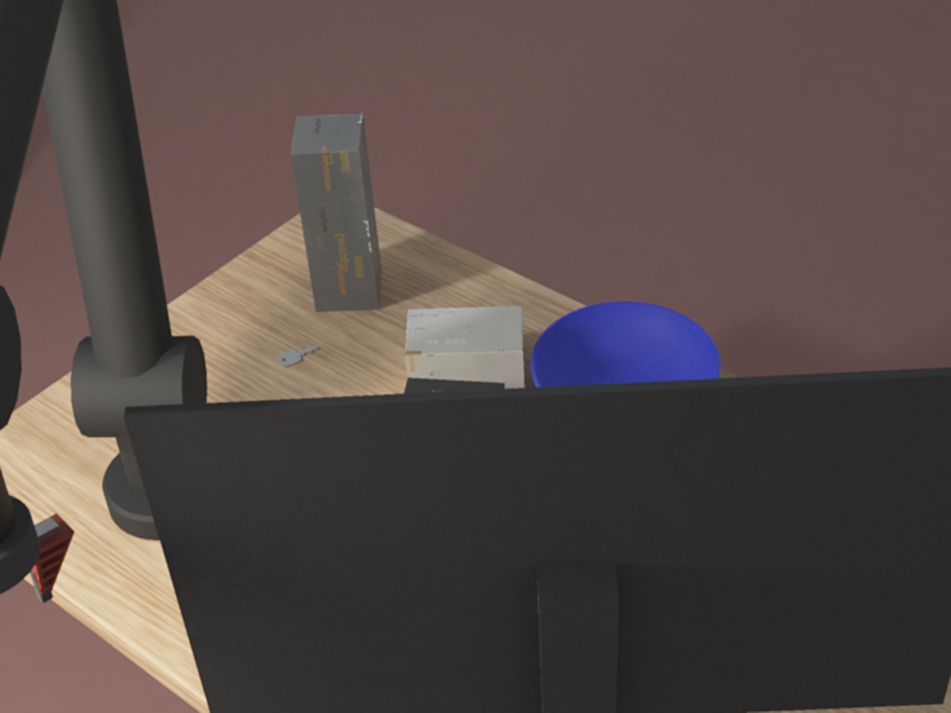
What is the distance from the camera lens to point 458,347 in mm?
1549

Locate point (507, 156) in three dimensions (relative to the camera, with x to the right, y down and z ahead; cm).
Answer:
(6.6, -40.8, 304.7)

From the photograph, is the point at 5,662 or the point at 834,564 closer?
the point at 834,564

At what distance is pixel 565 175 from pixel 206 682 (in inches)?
78.37

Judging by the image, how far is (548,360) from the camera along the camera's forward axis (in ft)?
5.19

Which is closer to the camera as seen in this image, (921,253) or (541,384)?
(541,384)

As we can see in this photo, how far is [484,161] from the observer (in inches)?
119.61

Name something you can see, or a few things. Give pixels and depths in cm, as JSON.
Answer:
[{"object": "box", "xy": [337, 211], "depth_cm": 161.1}]

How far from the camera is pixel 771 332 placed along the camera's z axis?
8.543ft

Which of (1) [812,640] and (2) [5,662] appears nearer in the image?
(1) [812,640]

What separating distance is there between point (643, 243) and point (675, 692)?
173.5cm

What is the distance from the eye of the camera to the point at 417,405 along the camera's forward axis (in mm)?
941

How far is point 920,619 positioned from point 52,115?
2.617 ft

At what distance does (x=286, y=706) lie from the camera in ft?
3.78

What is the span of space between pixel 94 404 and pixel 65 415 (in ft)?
0.85

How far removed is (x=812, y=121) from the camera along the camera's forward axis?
3087mm

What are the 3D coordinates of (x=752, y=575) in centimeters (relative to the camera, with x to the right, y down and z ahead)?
(19.6, 15.6, 105.7)

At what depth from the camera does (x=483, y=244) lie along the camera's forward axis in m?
2.83
